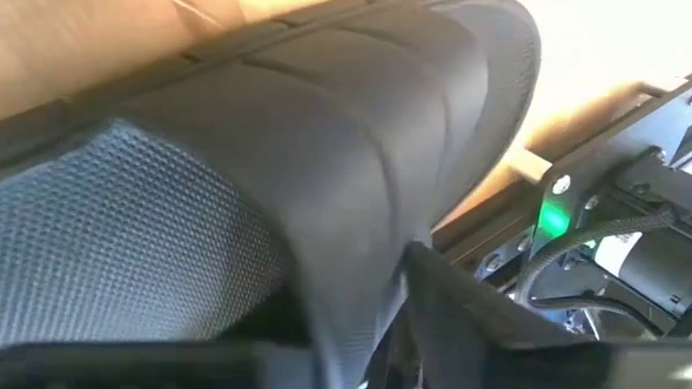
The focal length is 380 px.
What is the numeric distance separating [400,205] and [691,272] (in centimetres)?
17.0

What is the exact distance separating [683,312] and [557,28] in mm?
151

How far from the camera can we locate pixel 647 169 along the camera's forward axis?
0.609 ft

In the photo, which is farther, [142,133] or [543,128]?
[543,128]

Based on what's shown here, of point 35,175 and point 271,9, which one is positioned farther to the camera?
point 271,9

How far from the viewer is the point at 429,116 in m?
0.099

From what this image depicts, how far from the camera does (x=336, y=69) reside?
89 mm

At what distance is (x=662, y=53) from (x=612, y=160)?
0.237 feet

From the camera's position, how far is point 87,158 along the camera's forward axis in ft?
0.223

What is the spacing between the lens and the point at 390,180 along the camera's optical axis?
0.092m

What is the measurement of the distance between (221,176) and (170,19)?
0.045 metres

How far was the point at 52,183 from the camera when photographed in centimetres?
6.8

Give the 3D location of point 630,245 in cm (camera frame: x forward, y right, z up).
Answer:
(18.7, 14.2, -2.5)

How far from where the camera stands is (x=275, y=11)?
0.098 metres

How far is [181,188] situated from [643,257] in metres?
0.226

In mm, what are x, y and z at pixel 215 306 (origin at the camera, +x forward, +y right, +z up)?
(88, -30, -26)

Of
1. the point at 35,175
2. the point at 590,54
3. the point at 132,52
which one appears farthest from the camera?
the point at 590,54

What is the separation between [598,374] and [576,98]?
0.586 ft

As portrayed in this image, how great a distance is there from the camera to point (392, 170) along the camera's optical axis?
9.2 centimetres

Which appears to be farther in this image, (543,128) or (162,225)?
(543,128)

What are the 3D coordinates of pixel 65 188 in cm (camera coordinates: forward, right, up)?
(6.9, -5.1, 0.1)

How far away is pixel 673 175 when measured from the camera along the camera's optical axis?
178 mm

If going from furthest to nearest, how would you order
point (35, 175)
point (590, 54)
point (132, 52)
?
point (590, 54)
point (132, 52)
point (35, 175)
